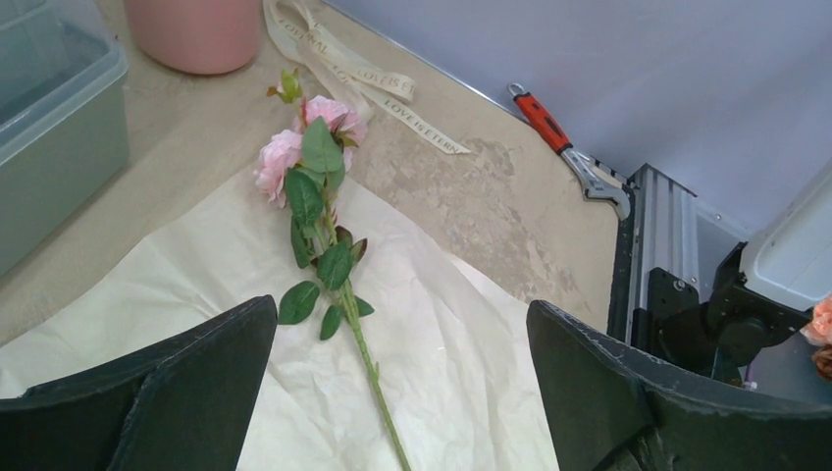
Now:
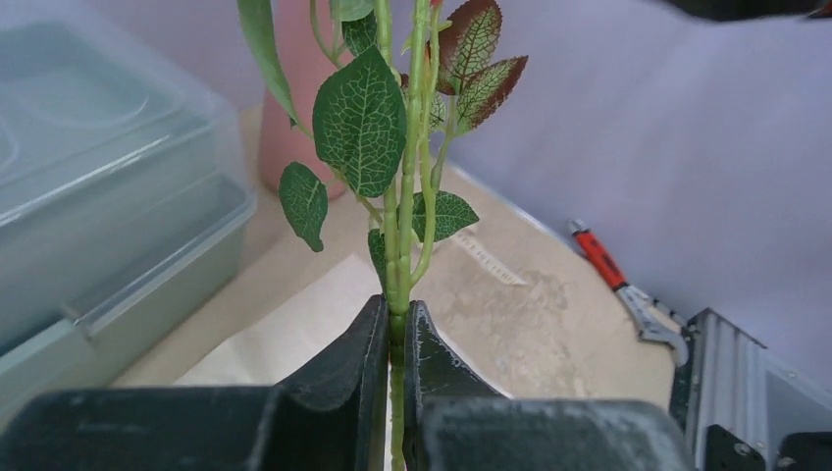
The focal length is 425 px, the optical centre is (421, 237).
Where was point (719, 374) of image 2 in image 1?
[658, 223]
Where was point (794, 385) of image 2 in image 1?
[719, 225]
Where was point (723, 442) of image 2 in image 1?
[663, 281]
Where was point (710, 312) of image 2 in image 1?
[648, 168]
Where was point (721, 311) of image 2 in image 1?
[657, 165]
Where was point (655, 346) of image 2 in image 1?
[601, 203]
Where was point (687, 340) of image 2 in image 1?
[628, 196]
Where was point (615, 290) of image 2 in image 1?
[560, 153]
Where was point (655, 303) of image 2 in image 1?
[597, 164]
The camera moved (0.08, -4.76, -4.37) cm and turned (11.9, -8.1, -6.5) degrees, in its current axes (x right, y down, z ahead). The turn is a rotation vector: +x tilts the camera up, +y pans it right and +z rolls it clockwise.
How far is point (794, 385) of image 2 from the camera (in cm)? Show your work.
In image 1: (719, 225)
Lens distortion: small
With the camera's turn undone = (719, 225) rotated by (-11.9, 8.1, 6.5) degrees = (823, 361)
Parallax in x = 823 - 794 = 29 px
Pixels from centre = 823 - 421 = 402 px
Depth = (focal length × move right - pixels from centre × move ahead) / parallax = (425 × 0.08 - 402 × (-4.37)) / 29 = (34 - (-1756.74)) / 29 = 1790.74 / 29 = 61.7 cm
